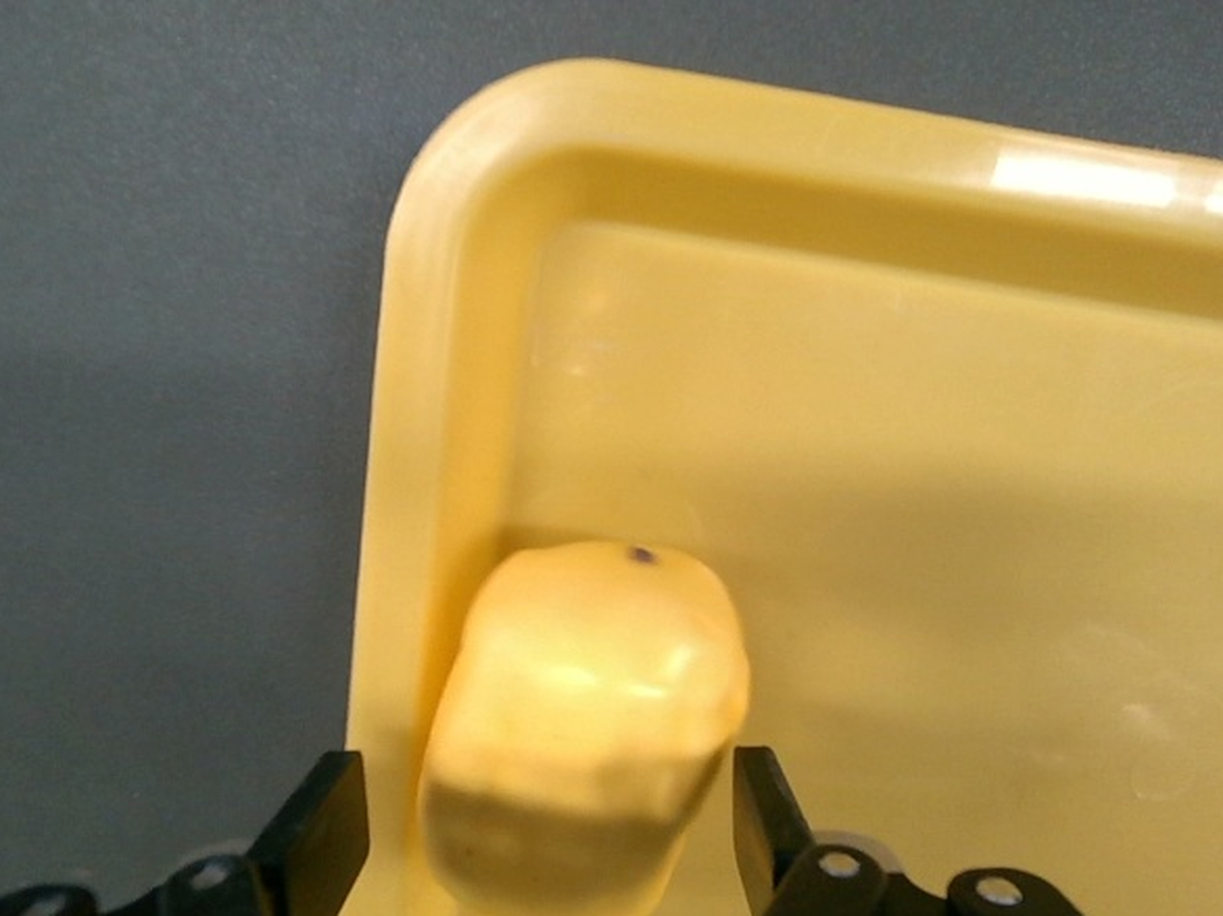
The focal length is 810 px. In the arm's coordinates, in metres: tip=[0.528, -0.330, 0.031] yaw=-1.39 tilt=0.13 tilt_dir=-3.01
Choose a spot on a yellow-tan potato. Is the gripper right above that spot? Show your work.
Yellow-tan potato: at (585, 731)
Where the gripper would land: (550, 815)
Offset right in the image ≈ 0.008 m
Offset up in the image ≈ 0.022 m
Image right, in the arm's axes = (cos(yaw), sin(yaw)) = (cos(-1.39), sin(-1.39)) = (0.180, -0.984)
Image up, in the arm's axes = (-sin(yaw), cos(yaw)) = (0.984, 0.180)
Move = offset right × image right + offset up × image up = 0.008 × (0.180, -0.984) + 0.022 × (0.984, 0.180) = (0.023, -0.004) m
New position = tip + move = (0.528, -0.330) + (0.023, -0.004) = (0.551, -0.334) m
Length of the move = √(0.023² + (-0.004)²) = 0.023 m
Lined up (within 0.02 m)? 0.023 ≥ 0.02, so no
